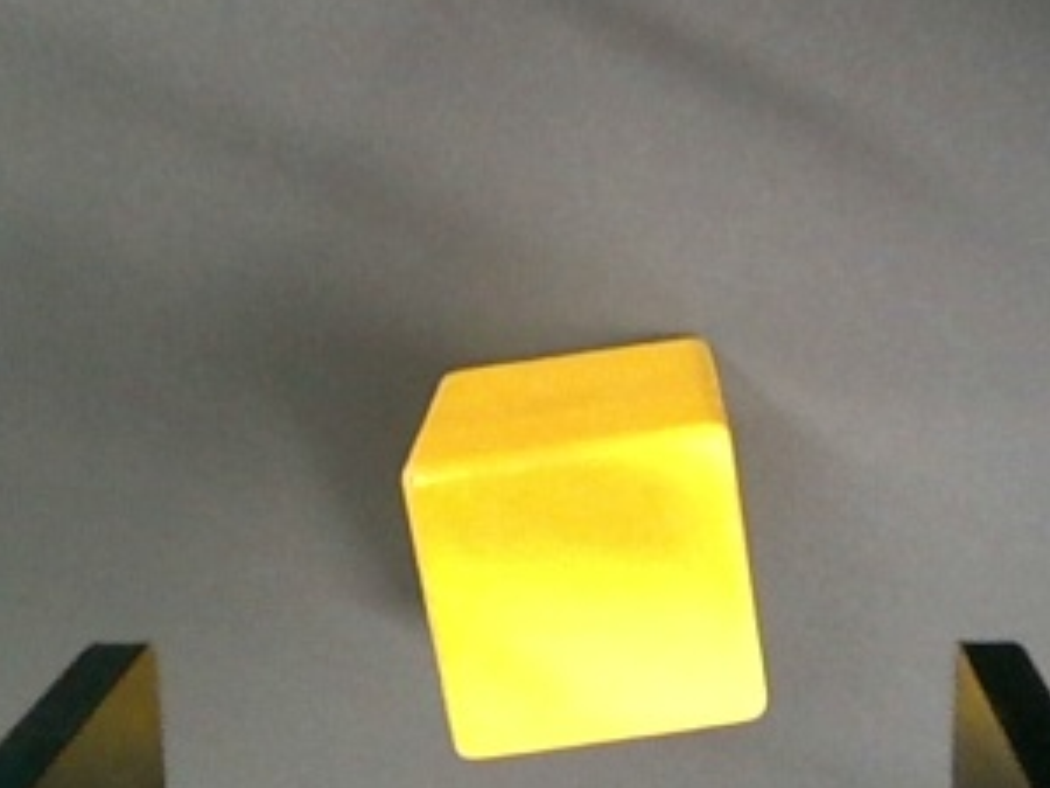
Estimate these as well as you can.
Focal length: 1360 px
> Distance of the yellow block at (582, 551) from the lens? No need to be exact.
21 cm
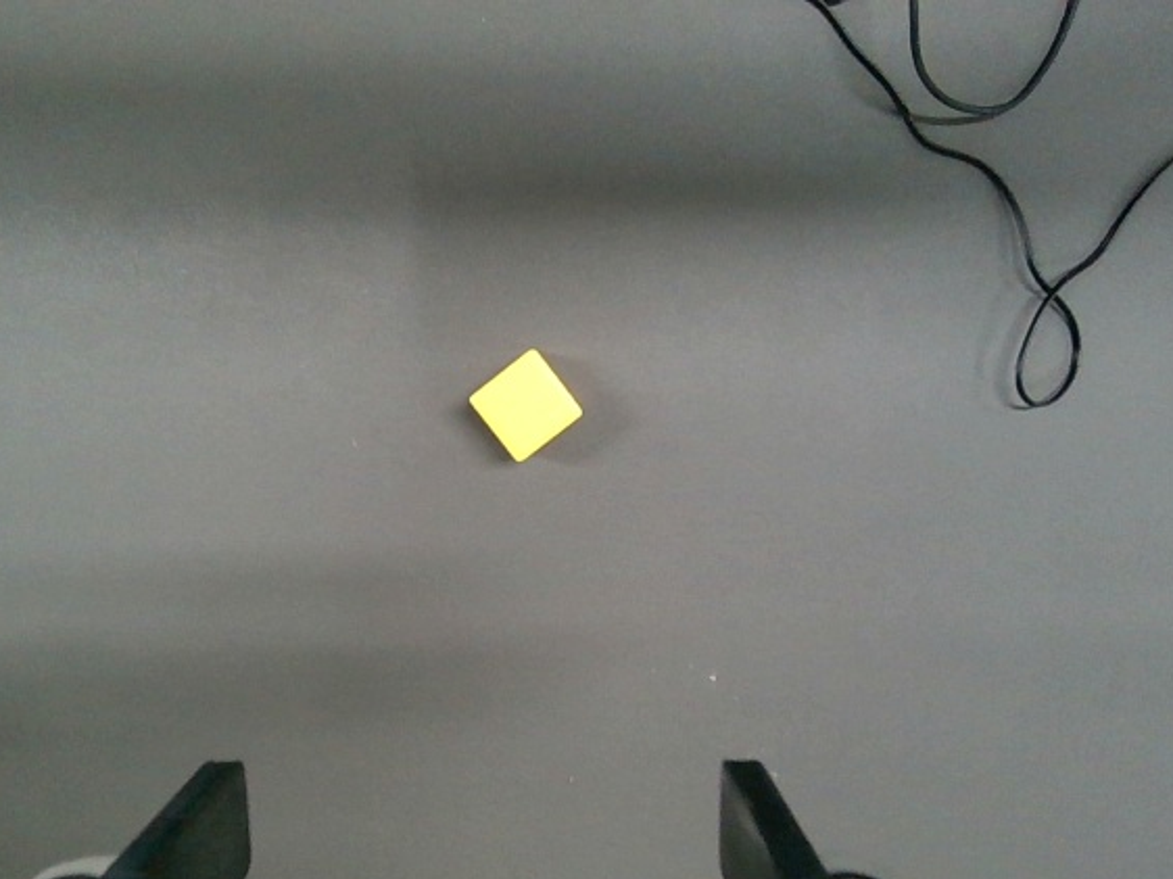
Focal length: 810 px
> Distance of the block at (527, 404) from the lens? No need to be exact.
49 cm
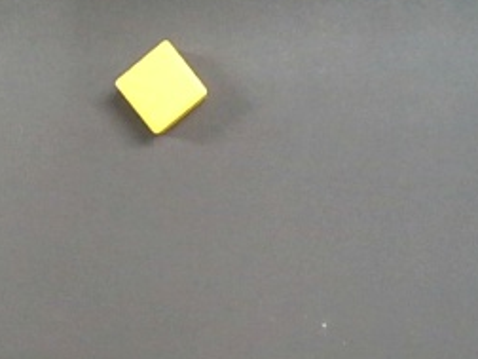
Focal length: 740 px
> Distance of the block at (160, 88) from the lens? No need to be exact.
54 cm
